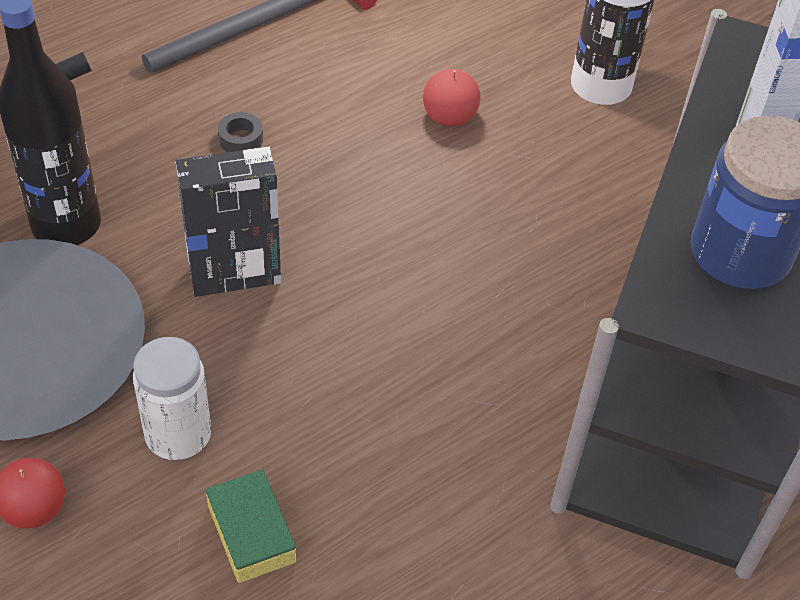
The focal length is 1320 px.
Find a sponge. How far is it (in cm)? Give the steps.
Pixel: (251, 526)
Endpoints: (233, 479), (269, 571)
Size in pixels = √((269 - 233)² + (571 - 479)²) = 99 px
Real size ≈ 9.2 cm
Depth = focal length · real size / size in pixels = 1320 · 9.2 / 99 = 122.7 cm
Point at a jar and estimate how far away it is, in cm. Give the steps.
Pixel: (172, 398)
Endpoints: (138, 405), (206, 391)
Size in pixels = √((206 - 138)² + (405 - 391)²) = 69 px
Real size ≈ 6.3 cm
Depth = focal length · real size / size in pixels = 1320 · 6.3 / 69 = 120.5 cm
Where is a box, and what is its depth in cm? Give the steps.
Pixel: (230, 220)
Endpoints: (184, 228), (277, 216)
Size in pixels = √((277 - 184)² + (228 - 216)²) = 94 px
Real size ≈ 9.3 cm
Depth = focal length · real size / size in pixels = 1320 · 9.3 / 94 = 130.6 cm
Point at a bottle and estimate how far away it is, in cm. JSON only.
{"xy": [45, 135], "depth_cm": 128.9}
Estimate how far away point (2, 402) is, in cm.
129.0
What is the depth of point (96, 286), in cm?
137.5
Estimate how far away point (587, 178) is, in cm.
151.8
